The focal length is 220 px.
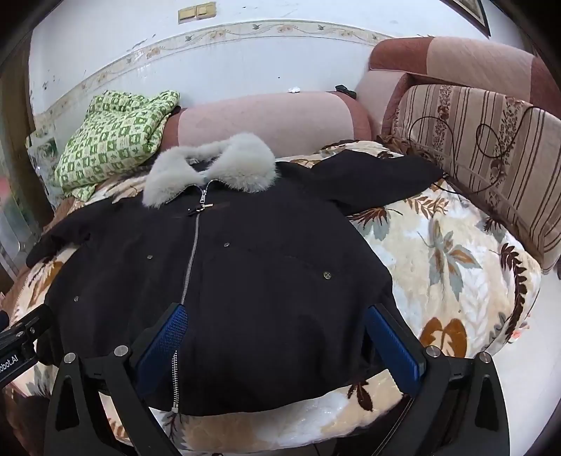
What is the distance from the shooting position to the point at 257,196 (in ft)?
1.402

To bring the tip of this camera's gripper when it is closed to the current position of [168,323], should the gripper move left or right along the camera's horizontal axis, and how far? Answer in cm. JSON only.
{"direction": "left", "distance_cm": 5.3}

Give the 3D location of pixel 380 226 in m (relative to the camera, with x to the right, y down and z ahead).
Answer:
(0.182, -0.028, 0.347)

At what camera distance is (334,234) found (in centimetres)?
28.8

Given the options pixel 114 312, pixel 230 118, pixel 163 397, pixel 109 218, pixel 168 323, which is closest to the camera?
pixel 168 323

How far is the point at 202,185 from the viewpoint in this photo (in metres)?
0.478

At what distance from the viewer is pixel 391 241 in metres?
0.317

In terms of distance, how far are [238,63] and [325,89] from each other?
0.426 m

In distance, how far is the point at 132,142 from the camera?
1.653ft

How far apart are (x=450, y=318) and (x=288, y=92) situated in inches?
38.95

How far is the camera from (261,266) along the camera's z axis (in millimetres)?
248

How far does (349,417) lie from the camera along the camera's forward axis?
0.501 feet

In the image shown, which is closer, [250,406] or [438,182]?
[250,406]

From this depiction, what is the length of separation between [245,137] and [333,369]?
54.3cm

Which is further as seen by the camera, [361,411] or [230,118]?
[230,118]

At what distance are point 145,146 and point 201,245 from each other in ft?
1.505

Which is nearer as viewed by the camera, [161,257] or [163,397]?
[163,397]

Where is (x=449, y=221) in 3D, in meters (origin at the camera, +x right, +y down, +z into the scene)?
(0.356, -0.041, 0.340)

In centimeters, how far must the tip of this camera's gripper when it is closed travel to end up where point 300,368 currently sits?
7.3

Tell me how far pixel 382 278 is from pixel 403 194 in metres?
0.303

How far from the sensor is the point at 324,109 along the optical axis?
668mm

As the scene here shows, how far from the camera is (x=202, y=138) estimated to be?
2.065 ft

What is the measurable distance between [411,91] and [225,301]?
2.966 feet

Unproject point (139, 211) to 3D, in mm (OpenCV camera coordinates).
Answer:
(-316, -69, 419)

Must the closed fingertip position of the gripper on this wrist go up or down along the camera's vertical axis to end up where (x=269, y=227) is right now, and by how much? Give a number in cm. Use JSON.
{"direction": "up", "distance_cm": 5.8}

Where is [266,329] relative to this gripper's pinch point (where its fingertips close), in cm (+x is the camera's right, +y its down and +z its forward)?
(-1.1, 4.2, 5.3)

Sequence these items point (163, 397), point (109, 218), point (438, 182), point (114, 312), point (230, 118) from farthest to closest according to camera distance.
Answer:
point (230, 118) → point (438, 182) → point (109, 218) → point (114, 312) → point (163, 397)
